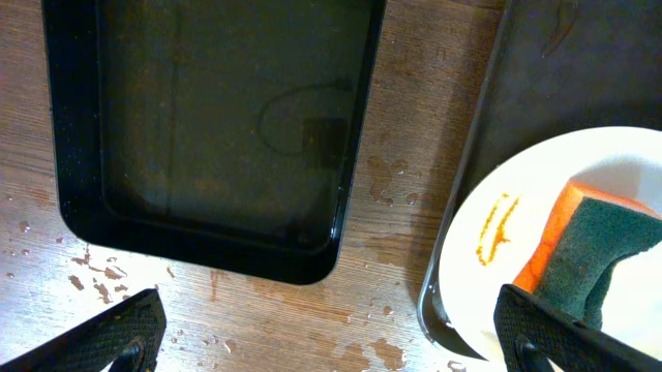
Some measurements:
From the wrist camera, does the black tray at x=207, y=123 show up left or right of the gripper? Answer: left
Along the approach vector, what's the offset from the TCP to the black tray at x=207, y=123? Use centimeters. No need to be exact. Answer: 16
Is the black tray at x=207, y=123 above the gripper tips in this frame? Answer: yes
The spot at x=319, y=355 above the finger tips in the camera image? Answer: no
